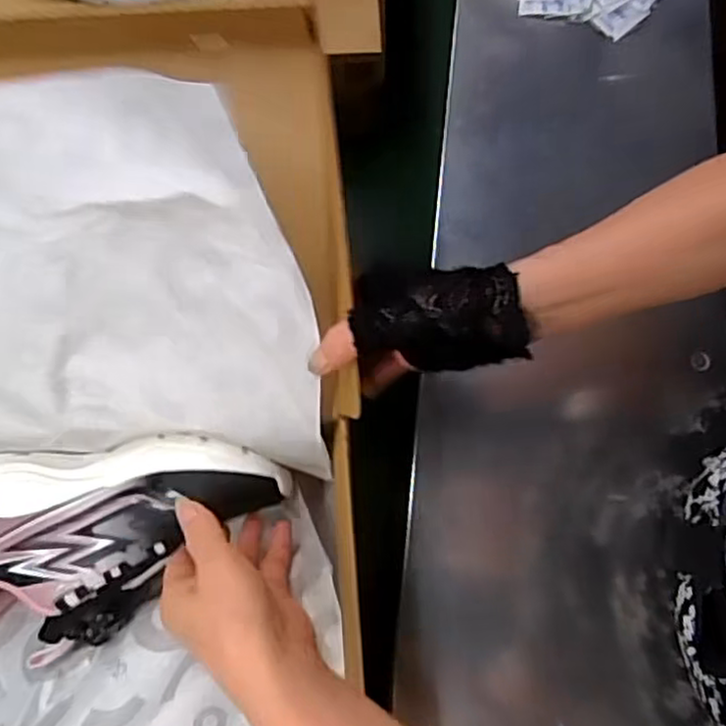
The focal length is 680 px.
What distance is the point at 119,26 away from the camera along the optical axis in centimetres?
39.6

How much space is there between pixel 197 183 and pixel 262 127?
87 mm

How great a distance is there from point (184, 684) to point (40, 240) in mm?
268

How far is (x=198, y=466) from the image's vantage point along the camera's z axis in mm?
432

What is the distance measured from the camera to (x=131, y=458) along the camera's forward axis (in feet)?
1.452

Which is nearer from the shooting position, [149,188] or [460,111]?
[149,188]

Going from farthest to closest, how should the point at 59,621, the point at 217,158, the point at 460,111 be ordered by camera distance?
the point at 460,111 > the point at 59,621 > the point at 217,158

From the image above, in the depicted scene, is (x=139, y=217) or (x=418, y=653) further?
(x=418, y=653)

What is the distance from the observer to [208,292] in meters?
0.397

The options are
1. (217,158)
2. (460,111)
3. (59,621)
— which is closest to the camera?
(217,158)

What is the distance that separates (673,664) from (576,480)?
21.2 centimetres

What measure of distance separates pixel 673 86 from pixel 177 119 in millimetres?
440

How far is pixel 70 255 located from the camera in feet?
1.284

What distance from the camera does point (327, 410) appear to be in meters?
0.419

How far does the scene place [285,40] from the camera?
1.316ft

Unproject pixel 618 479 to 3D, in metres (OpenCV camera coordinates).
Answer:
(0.228, 0.103, 0.600)

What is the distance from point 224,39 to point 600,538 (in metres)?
0.490

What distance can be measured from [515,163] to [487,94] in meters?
0.075

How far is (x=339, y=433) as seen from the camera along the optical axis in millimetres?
418

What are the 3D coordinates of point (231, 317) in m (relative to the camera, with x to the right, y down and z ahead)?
(-0.077, -0.027, 0.400)

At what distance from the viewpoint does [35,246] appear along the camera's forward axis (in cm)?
39.4

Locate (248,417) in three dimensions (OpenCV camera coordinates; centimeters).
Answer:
(-6.9, 3.3, 41.6)

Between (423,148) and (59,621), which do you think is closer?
(59,621)
